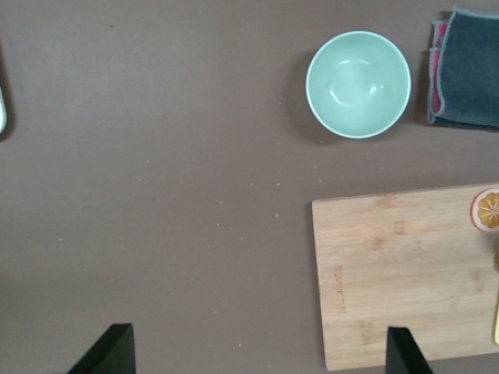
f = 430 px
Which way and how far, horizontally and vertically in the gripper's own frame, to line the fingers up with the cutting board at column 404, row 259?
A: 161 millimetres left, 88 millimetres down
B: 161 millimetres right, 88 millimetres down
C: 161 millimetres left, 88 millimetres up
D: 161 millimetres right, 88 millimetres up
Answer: B
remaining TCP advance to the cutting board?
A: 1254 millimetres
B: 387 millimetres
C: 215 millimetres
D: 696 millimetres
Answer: B
